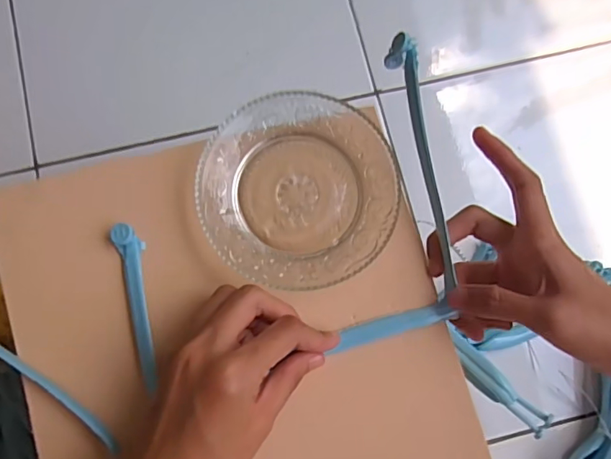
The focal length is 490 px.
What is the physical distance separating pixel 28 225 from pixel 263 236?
5.43 inches

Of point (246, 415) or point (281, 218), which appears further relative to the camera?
point (281, 218)

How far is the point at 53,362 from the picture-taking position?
0.28 m

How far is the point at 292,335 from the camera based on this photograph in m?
0.25

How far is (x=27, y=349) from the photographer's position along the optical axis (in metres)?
0.28

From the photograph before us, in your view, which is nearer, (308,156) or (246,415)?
(246,415)

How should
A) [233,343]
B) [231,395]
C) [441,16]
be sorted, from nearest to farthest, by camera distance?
[231,395] < [233,343] < [441,16]

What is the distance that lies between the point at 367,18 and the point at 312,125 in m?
0.35

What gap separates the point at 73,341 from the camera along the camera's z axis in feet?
0.93

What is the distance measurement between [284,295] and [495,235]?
12.7 cm

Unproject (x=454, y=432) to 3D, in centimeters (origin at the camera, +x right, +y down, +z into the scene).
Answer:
(8.4, 11.4, 28.1)

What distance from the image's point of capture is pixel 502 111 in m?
0.58

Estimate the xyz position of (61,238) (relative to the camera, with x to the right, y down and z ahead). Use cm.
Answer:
(-14.5, 0.5, 29.0)

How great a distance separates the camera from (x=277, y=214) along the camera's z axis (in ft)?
0.97

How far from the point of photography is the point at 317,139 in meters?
0.30

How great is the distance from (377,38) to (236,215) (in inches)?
15.37

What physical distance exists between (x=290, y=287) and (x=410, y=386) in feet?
0.30

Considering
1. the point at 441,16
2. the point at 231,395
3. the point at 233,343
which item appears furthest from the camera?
the point at 441,16

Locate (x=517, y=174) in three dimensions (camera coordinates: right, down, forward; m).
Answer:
(0.120, -0.031, 0.282)

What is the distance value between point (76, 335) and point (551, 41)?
0.60 m

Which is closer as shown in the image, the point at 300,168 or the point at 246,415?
the point at 246,415

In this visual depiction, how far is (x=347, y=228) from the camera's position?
29.6cm

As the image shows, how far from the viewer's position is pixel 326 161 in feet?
0.99
